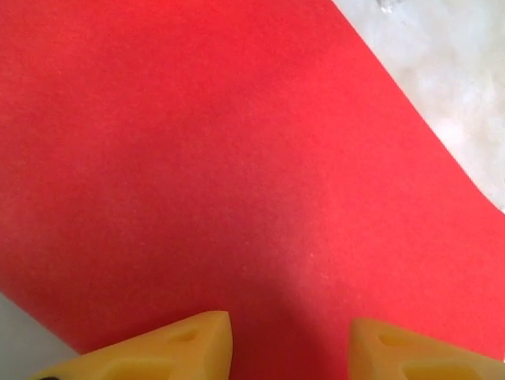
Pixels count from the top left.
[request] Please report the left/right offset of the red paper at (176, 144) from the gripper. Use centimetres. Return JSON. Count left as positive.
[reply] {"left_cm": 2.4}
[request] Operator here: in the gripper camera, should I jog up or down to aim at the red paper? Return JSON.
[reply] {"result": "up"}
